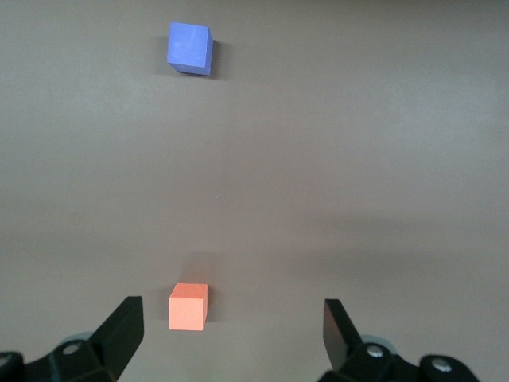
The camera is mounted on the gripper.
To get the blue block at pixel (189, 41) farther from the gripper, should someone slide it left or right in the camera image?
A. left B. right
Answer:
A
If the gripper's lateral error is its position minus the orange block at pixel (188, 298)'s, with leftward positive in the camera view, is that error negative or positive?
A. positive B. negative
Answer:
B
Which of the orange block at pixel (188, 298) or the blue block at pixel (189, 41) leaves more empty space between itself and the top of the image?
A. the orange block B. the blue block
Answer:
A
